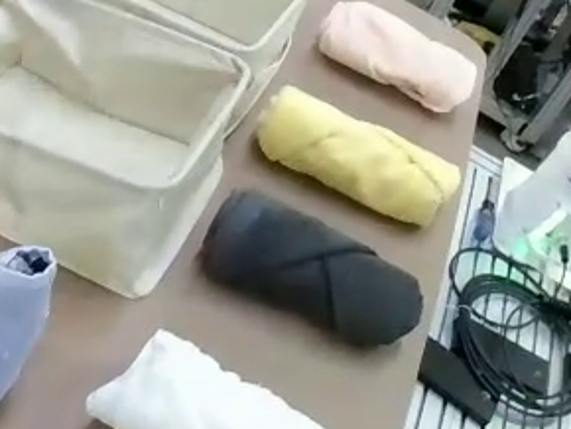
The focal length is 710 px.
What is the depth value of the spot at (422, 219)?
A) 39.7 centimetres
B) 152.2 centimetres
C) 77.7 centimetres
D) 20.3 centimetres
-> C
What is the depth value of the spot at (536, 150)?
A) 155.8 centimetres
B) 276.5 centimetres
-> B
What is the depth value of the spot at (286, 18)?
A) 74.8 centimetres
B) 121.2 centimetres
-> A
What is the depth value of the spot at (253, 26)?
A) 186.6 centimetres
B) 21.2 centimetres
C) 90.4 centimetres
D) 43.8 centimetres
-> C
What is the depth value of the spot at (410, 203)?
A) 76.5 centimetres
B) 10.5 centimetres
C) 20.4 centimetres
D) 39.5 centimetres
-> A
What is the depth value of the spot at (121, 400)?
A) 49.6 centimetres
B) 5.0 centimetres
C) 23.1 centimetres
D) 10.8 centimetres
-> A
